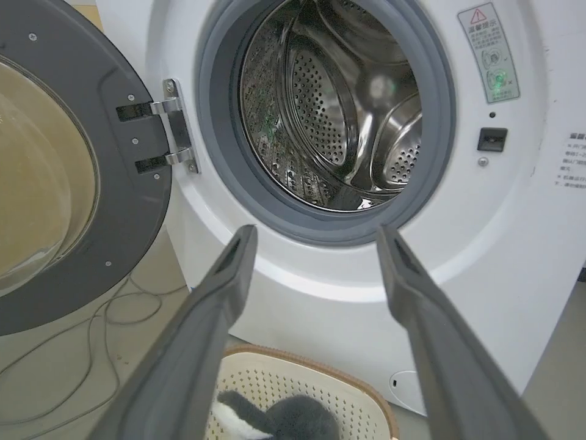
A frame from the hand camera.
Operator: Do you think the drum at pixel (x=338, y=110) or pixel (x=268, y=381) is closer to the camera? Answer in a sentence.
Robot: Pixel (x=268, y=381) is nearer.
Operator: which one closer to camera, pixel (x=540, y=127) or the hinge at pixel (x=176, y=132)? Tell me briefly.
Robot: Looks like pixel (x=540, y=127).
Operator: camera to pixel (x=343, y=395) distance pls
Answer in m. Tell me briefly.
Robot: Roughly 0.440 meters.
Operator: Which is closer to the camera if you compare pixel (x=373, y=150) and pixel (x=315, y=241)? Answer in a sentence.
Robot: Pixel (x=315, y=241) is in front.
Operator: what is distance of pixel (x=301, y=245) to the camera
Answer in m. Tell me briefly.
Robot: 0.453 meters, roughly.
